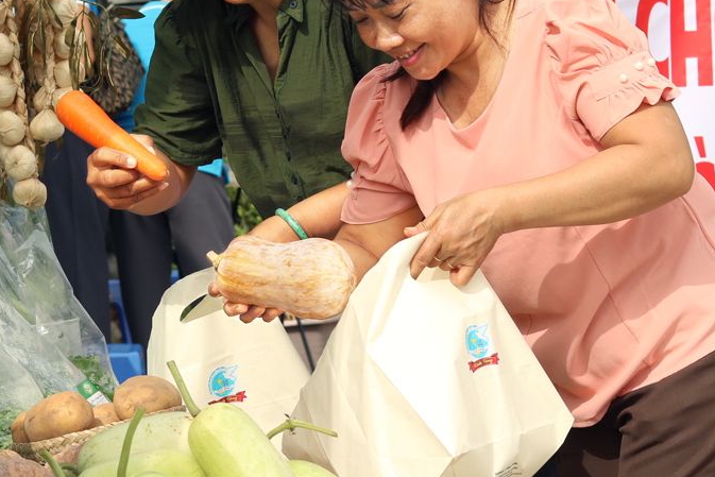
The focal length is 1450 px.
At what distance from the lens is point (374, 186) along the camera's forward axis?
224 centimetres

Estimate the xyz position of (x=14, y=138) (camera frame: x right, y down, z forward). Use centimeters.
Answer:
(-58, -17, 246)

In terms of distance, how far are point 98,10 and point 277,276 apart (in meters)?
1.70

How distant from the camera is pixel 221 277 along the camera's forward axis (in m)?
2.04

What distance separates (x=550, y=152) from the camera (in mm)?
2026

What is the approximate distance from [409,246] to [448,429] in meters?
0.25

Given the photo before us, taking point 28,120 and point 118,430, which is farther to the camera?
point 28,120

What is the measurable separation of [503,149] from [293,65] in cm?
55

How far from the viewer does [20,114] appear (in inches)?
97.7

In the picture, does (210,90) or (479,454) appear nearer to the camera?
(479,454)

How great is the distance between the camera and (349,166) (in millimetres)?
2539

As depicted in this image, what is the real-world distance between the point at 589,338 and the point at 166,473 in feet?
2.16

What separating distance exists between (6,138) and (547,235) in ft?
3.15

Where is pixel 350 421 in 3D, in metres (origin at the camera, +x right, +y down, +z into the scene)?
(-0.01, 0.25, 1.97)

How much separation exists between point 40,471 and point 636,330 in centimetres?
87

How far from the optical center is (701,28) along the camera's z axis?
3.33m

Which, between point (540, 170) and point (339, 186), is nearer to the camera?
point (540, 170)

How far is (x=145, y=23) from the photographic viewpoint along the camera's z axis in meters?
4.91

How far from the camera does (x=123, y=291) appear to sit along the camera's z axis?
16.1 ft

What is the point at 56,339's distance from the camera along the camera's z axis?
291 cm

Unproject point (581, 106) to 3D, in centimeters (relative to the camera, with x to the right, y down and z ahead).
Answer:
(30, -18, 198)
